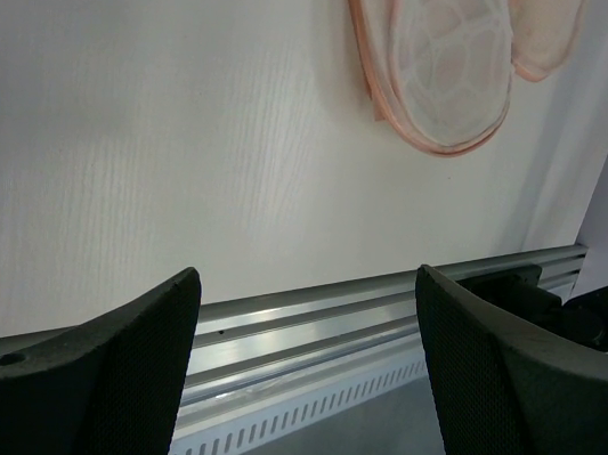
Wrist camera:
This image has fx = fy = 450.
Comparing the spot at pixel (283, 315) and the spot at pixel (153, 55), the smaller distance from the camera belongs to the spot at pixel (153, 55).
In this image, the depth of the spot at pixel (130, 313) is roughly 10.3 cm.
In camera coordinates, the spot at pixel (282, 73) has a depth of 26.0 cm.
